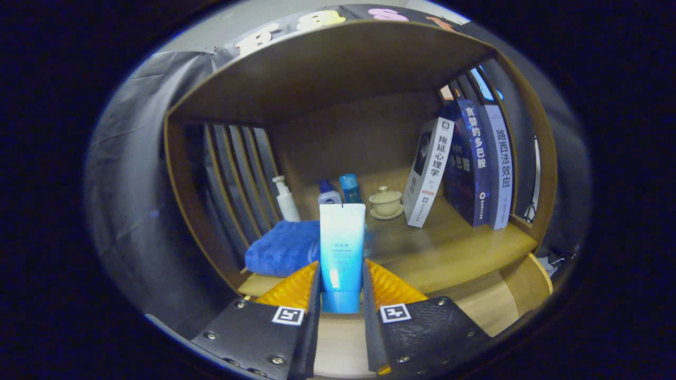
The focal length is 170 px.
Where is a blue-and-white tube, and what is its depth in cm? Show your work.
Location: (343, 233)
Endpoints: (320, 257), (363, 257)
Span in pixels = 363 − 320 = 43 px
Actual span ≈ 3.2 cm
Distance = focal length × actual span / span in pixels = 170 × 3.2 / 43 = 12.7 cm
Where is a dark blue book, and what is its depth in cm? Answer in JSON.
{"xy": [476, 158], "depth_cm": 21.9}
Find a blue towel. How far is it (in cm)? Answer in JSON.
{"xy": [283, 248], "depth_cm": 26.3}
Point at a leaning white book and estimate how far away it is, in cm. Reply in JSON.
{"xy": [429, 168], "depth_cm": 28.9}
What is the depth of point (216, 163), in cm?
25.9
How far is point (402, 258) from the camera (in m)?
0.25
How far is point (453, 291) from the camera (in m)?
0.16
